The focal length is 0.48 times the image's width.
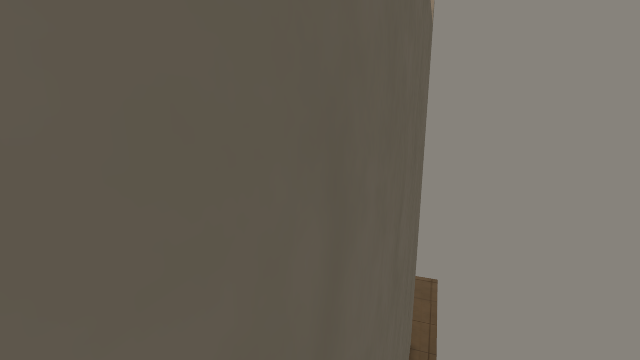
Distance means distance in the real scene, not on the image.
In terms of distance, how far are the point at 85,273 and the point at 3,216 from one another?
0.025 meters

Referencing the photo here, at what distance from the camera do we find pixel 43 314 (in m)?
0.076

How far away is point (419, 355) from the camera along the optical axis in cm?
247.6

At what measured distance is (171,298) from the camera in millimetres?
114

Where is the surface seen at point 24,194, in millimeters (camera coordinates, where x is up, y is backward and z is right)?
(-3, -71, -66)

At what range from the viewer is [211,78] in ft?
0.411

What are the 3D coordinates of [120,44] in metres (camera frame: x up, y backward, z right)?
(0.038, -0.089, -0.056)

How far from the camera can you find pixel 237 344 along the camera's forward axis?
157mm

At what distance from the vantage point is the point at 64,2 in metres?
0.075

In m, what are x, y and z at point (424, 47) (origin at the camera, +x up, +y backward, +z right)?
(0.588, -1.412, 0.463)

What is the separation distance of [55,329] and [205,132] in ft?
0.246

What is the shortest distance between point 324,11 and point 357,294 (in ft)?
1.113

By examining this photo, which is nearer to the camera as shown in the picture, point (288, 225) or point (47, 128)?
point (47, 128)

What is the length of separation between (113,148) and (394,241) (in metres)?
0.790

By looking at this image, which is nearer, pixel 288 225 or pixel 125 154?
pixel 125 154

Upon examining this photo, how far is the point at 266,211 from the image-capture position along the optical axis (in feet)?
0.574

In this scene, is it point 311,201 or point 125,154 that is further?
point 311,201

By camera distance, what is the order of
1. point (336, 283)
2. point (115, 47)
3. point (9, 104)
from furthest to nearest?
point (336, 283) → point (115, 47) → point (9, 104)

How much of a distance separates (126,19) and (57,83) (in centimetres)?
2.8

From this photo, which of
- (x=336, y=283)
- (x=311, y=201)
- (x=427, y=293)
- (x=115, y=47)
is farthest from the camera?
(x=427, y=293)

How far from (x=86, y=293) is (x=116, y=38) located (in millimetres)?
70

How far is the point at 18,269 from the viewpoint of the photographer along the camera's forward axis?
0.071 meters

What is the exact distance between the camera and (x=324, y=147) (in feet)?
0.844
